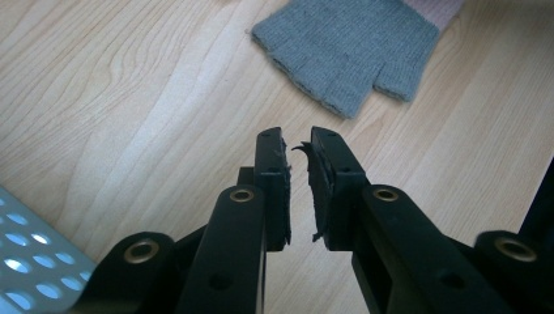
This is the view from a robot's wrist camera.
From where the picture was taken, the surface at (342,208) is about 8.3 cm away.
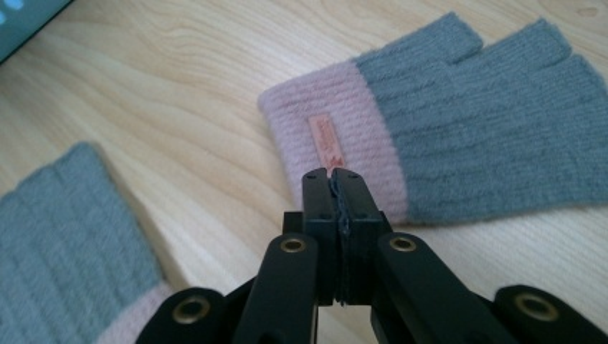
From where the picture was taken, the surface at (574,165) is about 13.8 cm away.
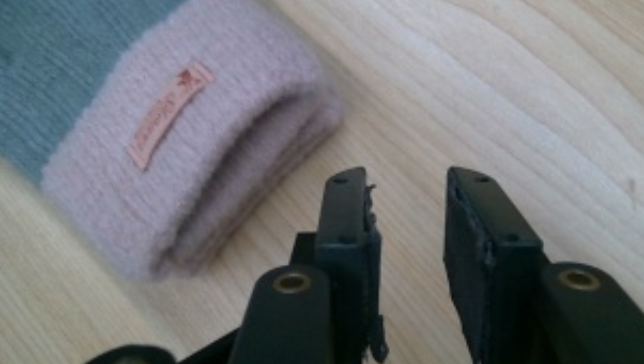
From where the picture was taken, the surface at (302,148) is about 15.5 cm away.
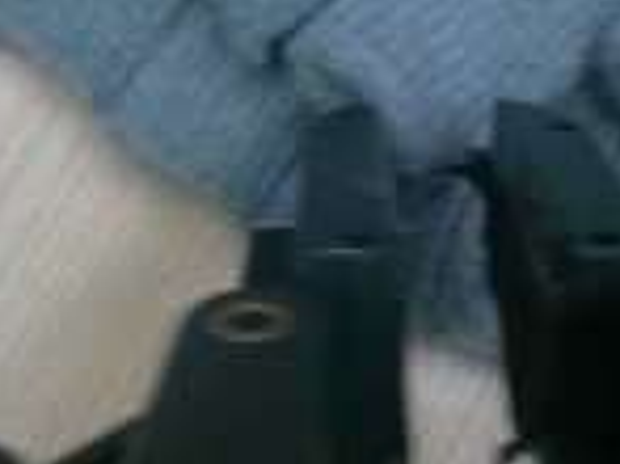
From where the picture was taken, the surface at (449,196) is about 10.1 cm away.
